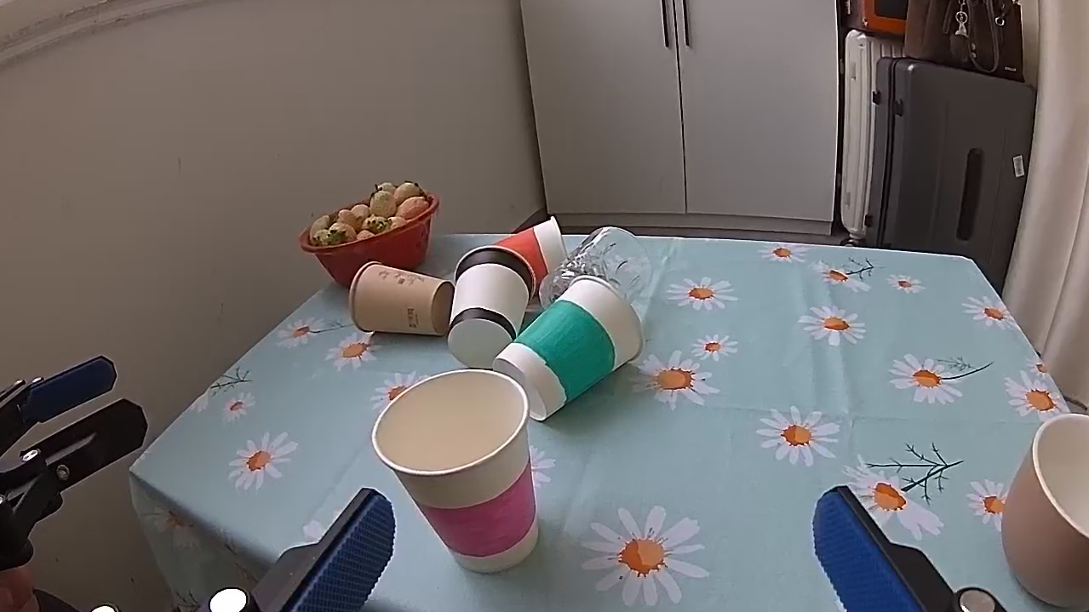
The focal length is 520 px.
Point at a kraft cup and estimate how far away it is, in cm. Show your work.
Location: (403, 299)
Edge pixels: (396, 334), (403, 270)
Span in pixels = √((403 − 396)² + (334 − 270)²) = 64 px
Physical span ≈ 5.9 cm
Depth = focal length × physical span / span in pixels = 520 × 5.9 / 64 = 47.9 cm
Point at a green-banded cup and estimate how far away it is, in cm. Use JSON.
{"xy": [577, 348], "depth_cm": 34.7}
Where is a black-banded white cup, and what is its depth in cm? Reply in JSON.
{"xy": [488, 306], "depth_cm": 40.1}
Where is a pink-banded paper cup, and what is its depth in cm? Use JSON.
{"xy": [471, 471], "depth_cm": 21.0}
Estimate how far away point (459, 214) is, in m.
1.373
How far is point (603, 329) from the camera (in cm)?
35.6
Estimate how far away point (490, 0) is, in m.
1.309
